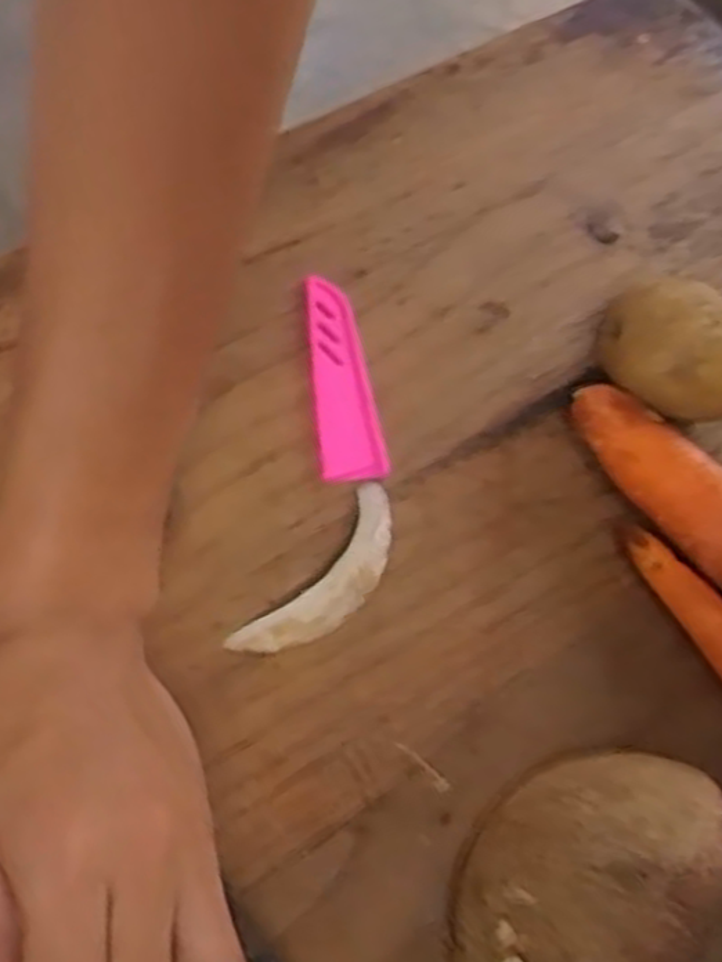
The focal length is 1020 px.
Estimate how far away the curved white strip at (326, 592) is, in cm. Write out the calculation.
Endpoints: (383, 485), (240, 652)
Real span ≈ 7.6 cm
Span in pixels = √((383 − 240)² + (652 − 485)²) = 220 px
Distance from the camera = focal length × real span ÷ span in pixels = 1020 × 7.6 ÷ 220 = 35.2 cm
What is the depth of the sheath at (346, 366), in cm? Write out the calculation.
Endpoints: (330, 281), (355, 481)
Real span ≈ 7.9 cm
Span in pixels = √((355 − 330)² + (481 − 281)²) = 202 px
Distance from the camera = focal length × real span ÷ span in pixels = 1020 × 7.9 ÷ 202 = 39.9 cm
